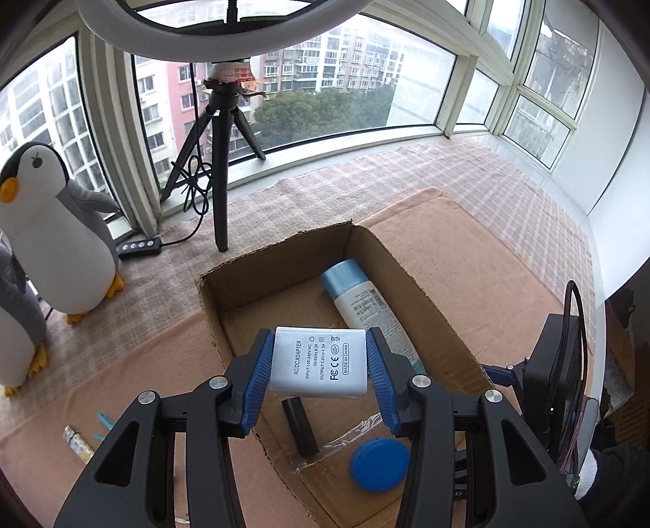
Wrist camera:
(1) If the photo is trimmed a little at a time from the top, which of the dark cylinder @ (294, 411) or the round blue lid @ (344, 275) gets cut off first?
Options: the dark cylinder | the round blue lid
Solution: the round blue lid
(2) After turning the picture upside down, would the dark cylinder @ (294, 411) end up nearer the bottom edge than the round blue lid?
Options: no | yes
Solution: no
